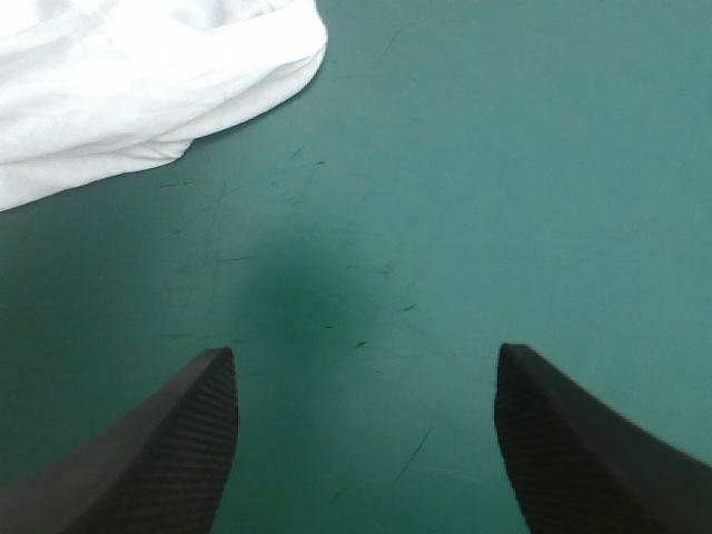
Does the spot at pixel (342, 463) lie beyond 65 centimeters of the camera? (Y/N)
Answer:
N
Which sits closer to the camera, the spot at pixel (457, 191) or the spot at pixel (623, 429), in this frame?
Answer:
the spot at pixel (623, 429)
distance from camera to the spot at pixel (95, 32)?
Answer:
approx. 28.3 centimeters
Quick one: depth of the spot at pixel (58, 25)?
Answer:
approx. 28.1 centimeters
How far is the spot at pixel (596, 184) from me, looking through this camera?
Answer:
approx. 31.6 centimeters
